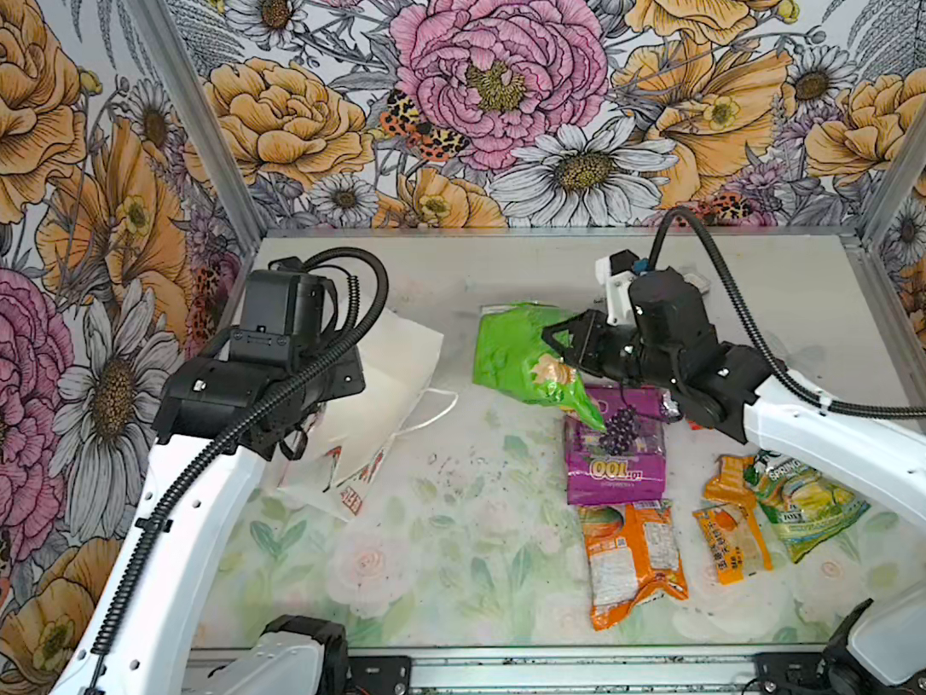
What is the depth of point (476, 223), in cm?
125.5
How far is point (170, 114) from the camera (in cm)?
98.9
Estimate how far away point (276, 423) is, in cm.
47.8
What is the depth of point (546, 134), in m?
1.104
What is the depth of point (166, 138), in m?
0.977
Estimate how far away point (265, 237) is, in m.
1.229
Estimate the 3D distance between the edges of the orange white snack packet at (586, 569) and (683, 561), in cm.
12.8
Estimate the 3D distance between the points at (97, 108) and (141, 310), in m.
0.275
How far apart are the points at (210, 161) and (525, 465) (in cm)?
72.3
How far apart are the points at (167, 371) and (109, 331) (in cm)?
14.6
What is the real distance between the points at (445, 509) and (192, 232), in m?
0.608
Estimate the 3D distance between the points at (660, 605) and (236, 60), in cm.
98.3
